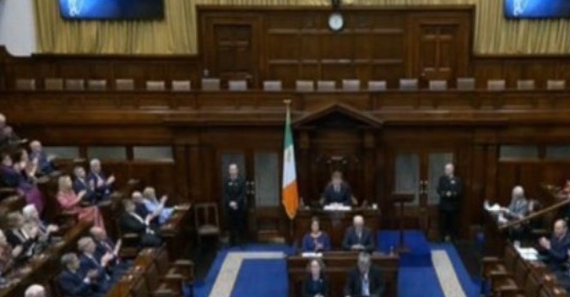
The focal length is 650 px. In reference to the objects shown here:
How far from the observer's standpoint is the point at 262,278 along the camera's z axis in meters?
10.8

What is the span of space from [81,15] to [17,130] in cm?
328

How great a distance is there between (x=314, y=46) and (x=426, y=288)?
6457 millimetres

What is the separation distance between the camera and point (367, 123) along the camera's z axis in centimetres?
1184

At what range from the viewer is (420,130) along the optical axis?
480 inches

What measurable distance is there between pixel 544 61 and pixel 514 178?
349 centimetres

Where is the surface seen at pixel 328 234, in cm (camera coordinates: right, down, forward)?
(72, 145, 1080)

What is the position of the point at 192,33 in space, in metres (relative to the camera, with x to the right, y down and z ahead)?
(-2.04, -2.58, 14.84)

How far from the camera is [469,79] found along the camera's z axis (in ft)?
43.8

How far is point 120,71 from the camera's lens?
15.2 m

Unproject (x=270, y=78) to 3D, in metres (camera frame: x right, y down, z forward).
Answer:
(-0.31, -1.58, 14.64)

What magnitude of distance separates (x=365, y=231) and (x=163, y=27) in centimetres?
741

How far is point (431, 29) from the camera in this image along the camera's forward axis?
1420cm

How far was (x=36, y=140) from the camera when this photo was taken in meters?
13.0

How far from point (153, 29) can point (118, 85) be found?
1.75 metres

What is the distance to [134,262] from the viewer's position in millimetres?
9516

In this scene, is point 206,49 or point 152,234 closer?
point 152,234

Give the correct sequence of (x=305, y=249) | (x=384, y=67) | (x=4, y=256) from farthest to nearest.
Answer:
(x=384, y=67), (x=305, y=249), (x=4, y=256)

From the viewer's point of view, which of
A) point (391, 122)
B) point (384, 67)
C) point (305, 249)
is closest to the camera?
point (305, 249)

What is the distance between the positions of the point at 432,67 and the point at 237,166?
499 cm

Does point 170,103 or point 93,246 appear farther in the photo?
point 170,103

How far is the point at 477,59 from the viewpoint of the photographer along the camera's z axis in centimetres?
1427
